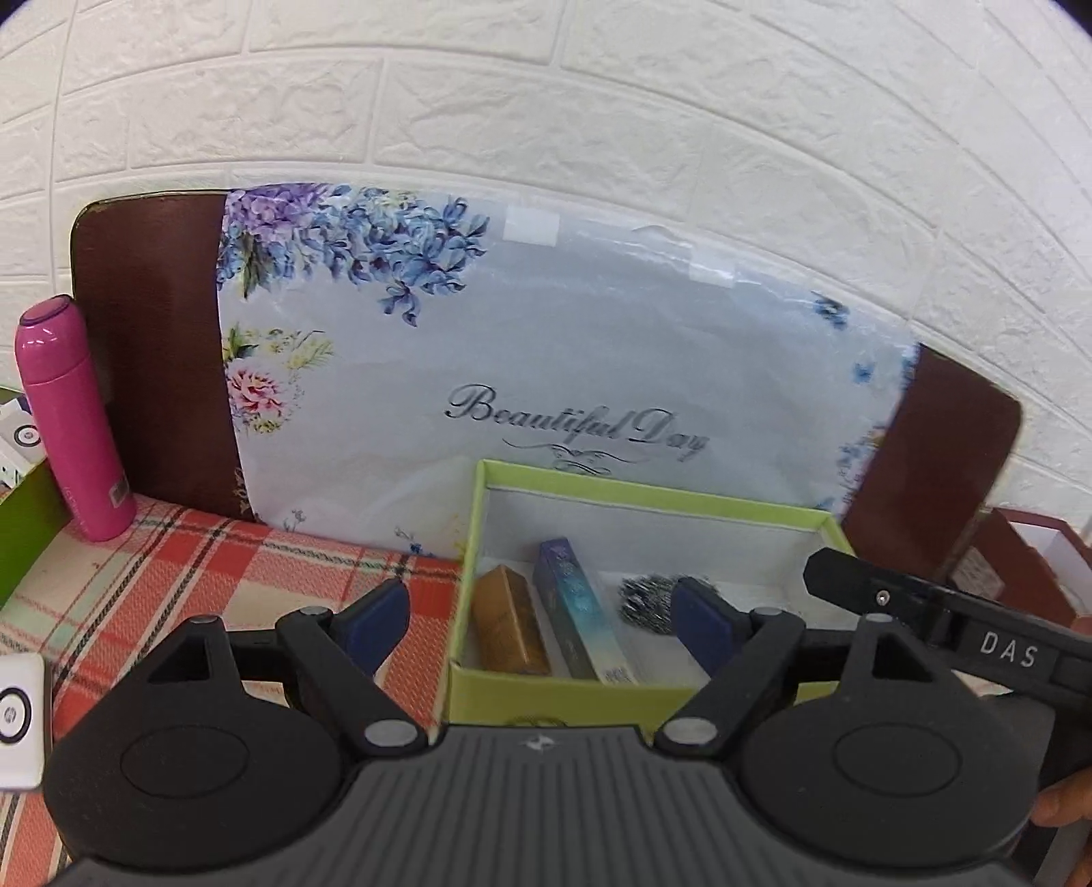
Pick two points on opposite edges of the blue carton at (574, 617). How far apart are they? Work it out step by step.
Real size ≈ 3.5 cm
Endpoints: (551, 628), (601, 607)
Size in the image = sqrt((601 - 551)^2 + (628 - 607)^2) = 54 px
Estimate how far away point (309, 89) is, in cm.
21.6
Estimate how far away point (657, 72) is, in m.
0.220
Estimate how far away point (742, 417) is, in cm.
31.8
